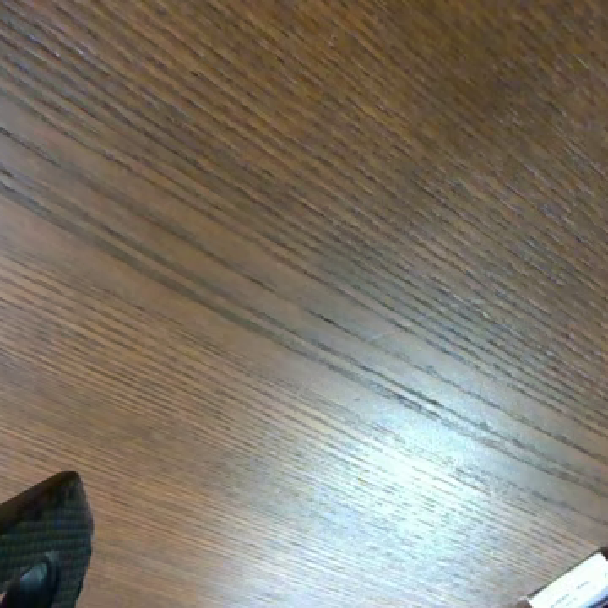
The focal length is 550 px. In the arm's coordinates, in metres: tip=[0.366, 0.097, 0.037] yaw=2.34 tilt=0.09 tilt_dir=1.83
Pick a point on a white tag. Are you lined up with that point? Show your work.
White tag: pixel (580, 585)
Going straight down, the gripper lands at: (342, 347)
Gap right in the image ≈ 0.086 m
Gap up in the image ≈ -0.108 m
Image right, in the arm's axes = (cos(yaw), sin(yaw)) = (cos(2.34), sin(2.34)) = (-0.696, 0.718)
Image up, in the arm's axes = (-sin(yaw), cos(yaw)) = (-0.718, -0.696)
Move = gap right · image right + gap up · image up = 0.086 · (-0.696, 0.718) + (-0.108) · (-0.718, -0.696) = (0.018, 0.137) m
Target = tip + move = (0.366, 0.097) + (0.018, 0.137) = (0.384, 0.234) m
Distance to move = √(0.018² + 0.137²) = 0.138 m
Lined up (within 0.02 m)? 0.138 ≥ 0.02, so no
